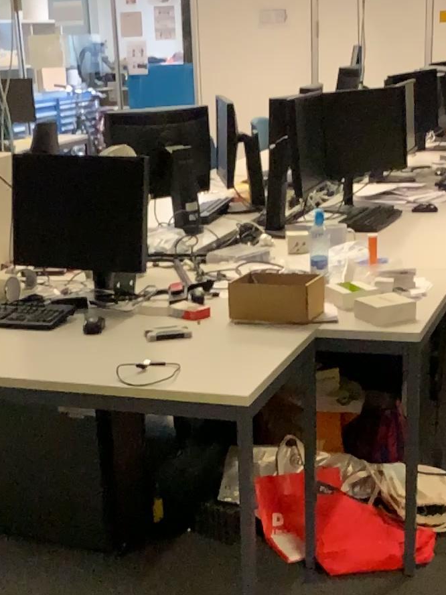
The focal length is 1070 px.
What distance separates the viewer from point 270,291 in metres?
3.06

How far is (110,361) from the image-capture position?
2.67 meters

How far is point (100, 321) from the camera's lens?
9.85 feet

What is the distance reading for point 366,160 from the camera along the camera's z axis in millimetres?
4770

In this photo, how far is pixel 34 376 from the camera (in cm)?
258

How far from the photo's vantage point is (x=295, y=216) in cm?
427

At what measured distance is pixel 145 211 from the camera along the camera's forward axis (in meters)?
4.24

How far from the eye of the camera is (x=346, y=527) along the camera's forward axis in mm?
3143

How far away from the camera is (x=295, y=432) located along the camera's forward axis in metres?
3.03
